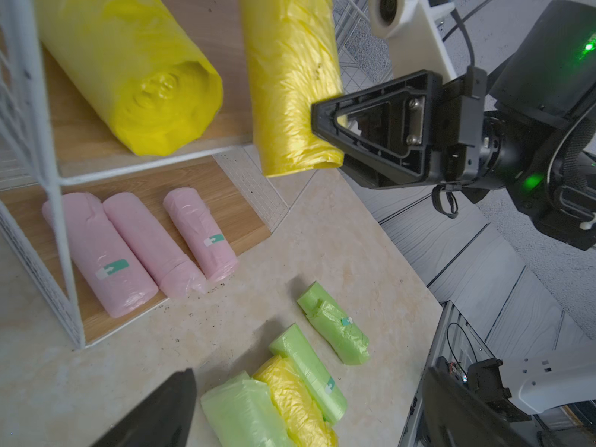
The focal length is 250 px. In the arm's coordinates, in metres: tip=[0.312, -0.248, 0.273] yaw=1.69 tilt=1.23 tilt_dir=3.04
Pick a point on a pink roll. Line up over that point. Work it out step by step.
Pink roll: pixel (187, 210)
Where the gripper would land: (171, 431)
Offset right in the image ≈ -0.060 m, ignoring height (the point only appears right of the landing spot because of the viewpoint)
Offset up in the image ≈ 0.223 m
Image right, in the arm's axes = (cos(yaw), sin(yaw)) = (cos(1.69), sin(1.69)) = (-0.119, 0.993)
Image up, in the arm's axes = (-sin(yaw), cos(yaw)) = (-0.993, -0.119)
Move = offset right * image right + offset up * image up = -0.060 * (-0.119, 0.993) + 0.223 * (-0.993, -0.119) = (-0.214, -0.086) m
Goal = tip + move = (0.312, -0.248) + (-0.214, -0.086) = (0.098, -0.334) m
Length of the move = sqrt((-0.214)^2 + (-0.086)^2) = 0.231 m
Lined up before moving (within 0.02 m)? 0.231 >= 0.02, so no
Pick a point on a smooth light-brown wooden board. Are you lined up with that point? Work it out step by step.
Smooth light-brown wooden board: pixel (245, 230)
Where the gripper would land: (171, 431)
Offset right in the image ≈ 0.034 m
Offset up in the image ≈ 0.263 m
Image right, in the arm's axes = (cos(yaw), sin(yaw)) = (cos(1.69), sin(1.69)) = (-0.119, 0.993)
Image up, in the arm's axes = (-sin(yaw), cos(yaw)) = (-0.993, -0.119)
Move = offset right * image right + offset up * image up = 0.034 * (-0.119, 0.993) + 0.263 * (-0.993, -0.119) = (-0.265, 0.002) m
Goal = tip + move = (0.312, -0.248) + (-0.265, 0.002) = (0.047, -0.246) m
Length of the move = sqrt((-0.265)^2 + 0.002^2) = 0.265 m
Lined up (within 0.02 m)? 0.265 >= 0.02, so no
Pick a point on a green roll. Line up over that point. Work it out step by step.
Green roll: pixel (292, 346)
Where the gripper would land: (171, 431)
Offset right in the image ≈ 0.122 m
Offset up in the image ≈ 0.090 m
Image right, in the arm's axes = (cos(yaw), sin(yaw)) = (cos(1.69), sin(1.69)) = (-0.119, 0.993)
Image up, in the arm's axes = (-sin(yaw), cos(yaw)) = (-0.993, -0.119)
Move = offset right * image right + offset up * image up = 0.122 * (-0.119, 0.993) + 0.090 * (-0.993, -0.119) = (-0.104, 0.110) m
Goal = tip + move = (0.312, -0.248) + (-0.104, 0.110) = (0.208, -0.138) m
Length of the move = sqrt((-0.104)^2 + 0.110^2) = 0.151 m
Lined up before moving (within 0.02 m)? 0.151 >= 0.02, so no
